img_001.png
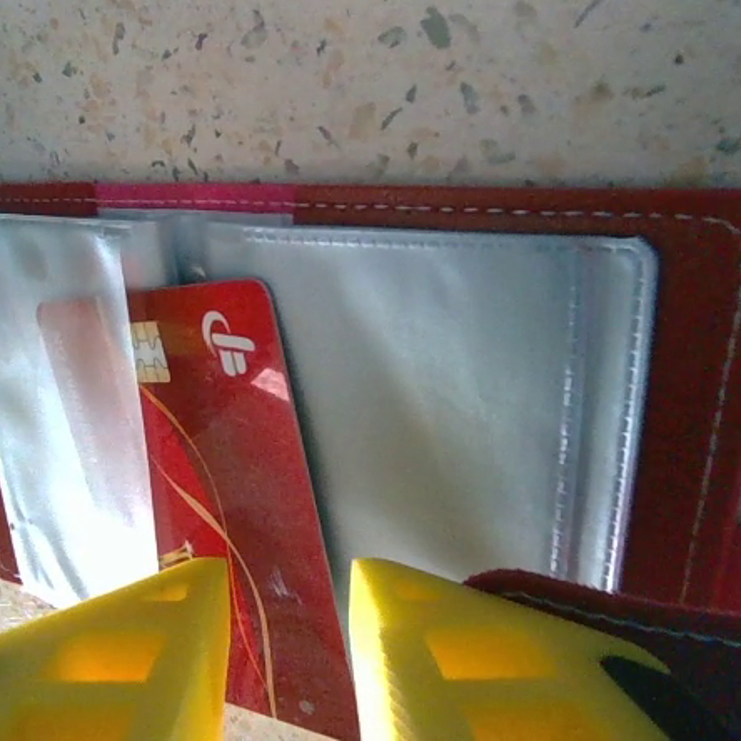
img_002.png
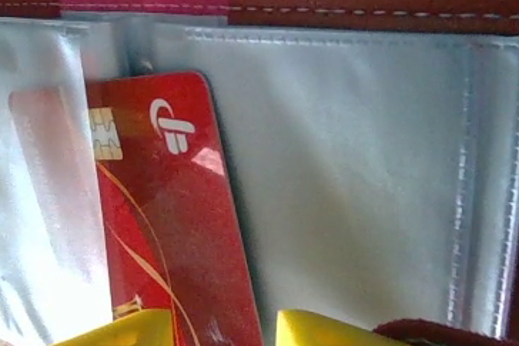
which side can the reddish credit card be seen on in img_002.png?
left
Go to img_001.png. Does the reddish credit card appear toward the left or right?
left
